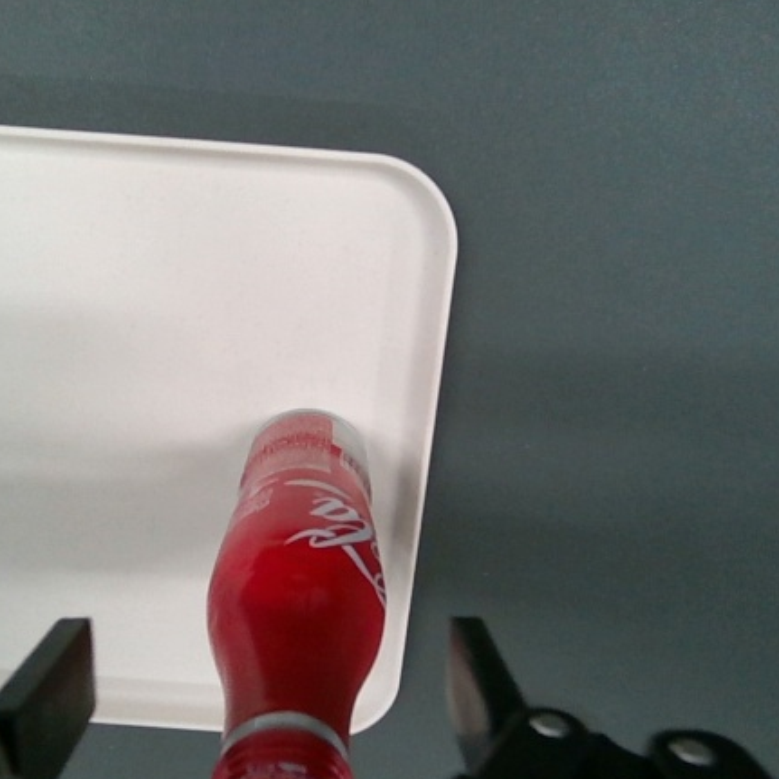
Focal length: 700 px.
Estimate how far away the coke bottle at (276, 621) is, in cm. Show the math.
Physical size ~ 4.5 cm
Opposite edges: (208, 621), (384, 621)
Apparent size = 384 - 208 = 176 px
Distance from the camera = focal length * physical size / apparent size = 700 * 4.5 / 176 = 17.9 cm
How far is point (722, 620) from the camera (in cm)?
32.9
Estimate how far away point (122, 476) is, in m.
0.304
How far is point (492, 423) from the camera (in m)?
0.301
